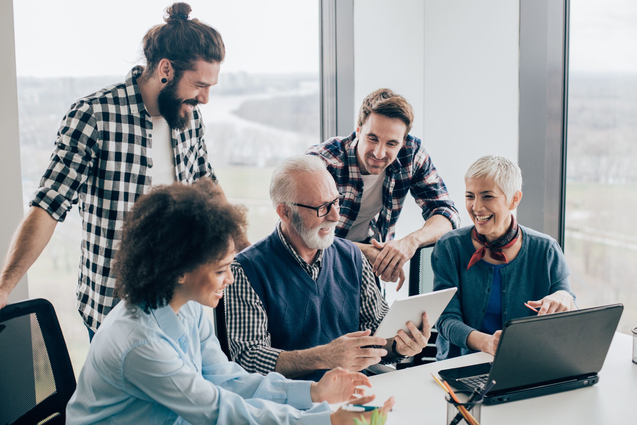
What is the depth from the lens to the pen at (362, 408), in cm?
123.9
